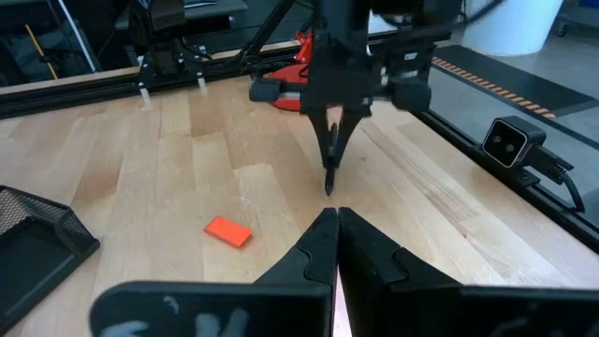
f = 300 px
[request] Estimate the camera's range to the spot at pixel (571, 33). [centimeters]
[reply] 297.4 centimeters
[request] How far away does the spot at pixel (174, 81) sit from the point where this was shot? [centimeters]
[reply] 57.6 centimeters
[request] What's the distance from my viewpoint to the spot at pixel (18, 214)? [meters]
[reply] 0.316 meters
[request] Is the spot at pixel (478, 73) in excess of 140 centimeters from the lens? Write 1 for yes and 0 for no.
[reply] 1
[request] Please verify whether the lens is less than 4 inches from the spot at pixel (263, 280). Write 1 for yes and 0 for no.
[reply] 1
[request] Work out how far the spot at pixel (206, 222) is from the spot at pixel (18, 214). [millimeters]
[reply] 199 millimeters
